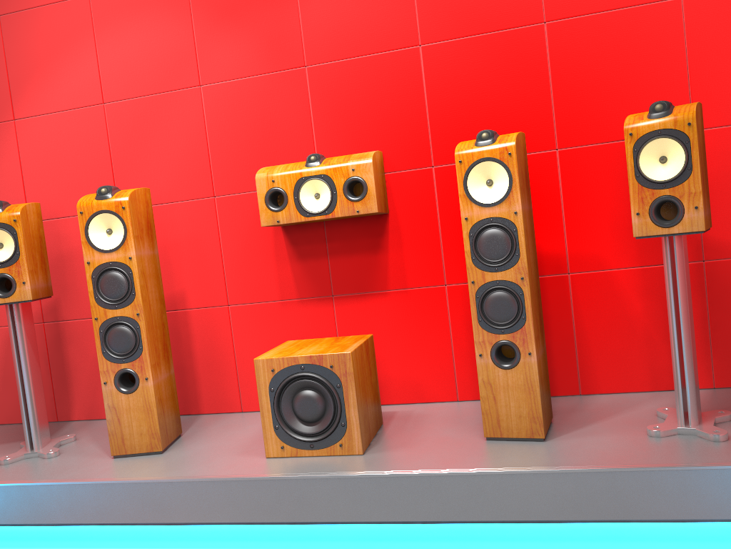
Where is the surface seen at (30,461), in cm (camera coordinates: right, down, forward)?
(-135, 75, 255)

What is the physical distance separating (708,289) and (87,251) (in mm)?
2388

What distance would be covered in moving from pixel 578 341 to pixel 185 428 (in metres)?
1.72

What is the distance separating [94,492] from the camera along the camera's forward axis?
2220mm

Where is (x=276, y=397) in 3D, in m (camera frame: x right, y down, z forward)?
(-0.31, 0.43, 2.22)

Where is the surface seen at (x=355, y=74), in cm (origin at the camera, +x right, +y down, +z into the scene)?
(-4, -85, 269)

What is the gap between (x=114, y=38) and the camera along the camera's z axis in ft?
9.60

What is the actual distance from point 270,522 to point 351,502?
0.29 meters

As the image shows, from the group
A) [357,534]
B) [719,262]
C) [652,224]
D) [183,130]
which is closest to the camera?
[652,224]

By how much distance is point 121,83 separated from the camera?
9.64ft

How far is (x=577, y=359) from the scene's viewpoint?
2584 millimetres

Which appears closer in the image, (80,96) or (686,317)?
(686,317)

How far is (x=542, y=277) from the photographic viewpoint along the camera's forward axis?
2.58m

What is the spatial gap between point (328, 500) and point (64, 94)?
2.27 metres

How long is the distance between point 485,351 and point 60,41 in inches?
96.3

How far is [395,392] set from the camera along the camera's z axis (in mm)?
2762

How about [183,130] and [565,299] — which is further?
[183,130]

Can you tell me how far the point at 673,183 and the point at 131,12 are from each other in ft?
7.91

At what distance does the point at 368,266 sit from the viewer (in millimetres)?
2744

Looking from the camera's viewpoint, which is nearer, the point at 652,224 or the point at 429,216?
the point at 652,224

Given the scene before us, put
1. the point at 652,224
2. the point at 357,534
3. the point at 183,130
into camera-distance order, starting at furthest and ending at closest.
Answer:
1. the point at 183,130
2. the point at 357,534
3. the point at 652,224

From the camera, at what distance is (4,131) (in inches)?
122

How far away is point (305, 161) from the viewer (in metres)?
2.61
